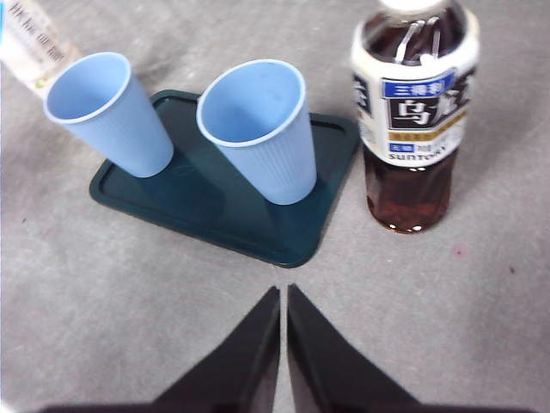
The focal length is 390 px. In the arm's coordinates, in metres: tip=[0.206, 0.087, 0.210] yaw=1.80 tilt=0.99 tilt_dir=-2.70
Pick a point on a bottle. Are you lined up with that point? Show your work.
Bottle: pixel (415, 52)
Spot straight below the gripper: (361, 391)
Error right in the picture ≈ 0.060 m
Error up in the picture ≈ 0.114 m
Picture right, in the arm's axes = (cos(yaw), sin(yaw)) = (cos(1.80), sin(1.80)) = (-0.227, 0.974)
Picture up, in the arm's axes = (-sin(yaw), cos(yaw)) = (-0.974, -0.227)
Move = error right · picture right + error up · picture up = 0.060 · (-0.227, 0.974) + 0.114 · (-0.974, -0.227) = (-0.125, 0.033) m
Goal = tip + move = (0.206, 0.087) + (-0.125, 0.033) = (0.081, 0.120) m
Length of the move = √((-0.125)² + 0.033²) = 0.129 m
Lined up (within 0.02 m)? 0.129 ≥ 0.02, so no
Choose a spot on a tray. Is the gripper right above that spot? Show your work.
Tray: pixel (199, 198)
Spot straight below the gripper: (361, 391)
Error right in the picture ≈ -0.139 m
Error up in the picture ≈ 0.178 m
Picture right, in the arm's axes = (cos(yaw), sin(yaw)) = (cos(1.80), sin(1.80)) = (-0.227, 0.974)
Picture up, in the arm's axes = (-sin(yaw), cos(yaw)) = (-0.974, -0.227)
Move = error right · picture right + error up · picture up = -0.139 · (-0.227, 0.974) + 0.178 · (-0.974, -0.227) = (-0.142, -0.176) m
Goal = tip + move = (0.206, 0.087) + (-0.142, -0.176) = (0.064, -0.089) m
Length of the move = √((-0.142)² + (-0.176)²) = 0.226 m
Lined up (within 0.02 m)? 0.226 ≥ 0.02, so no
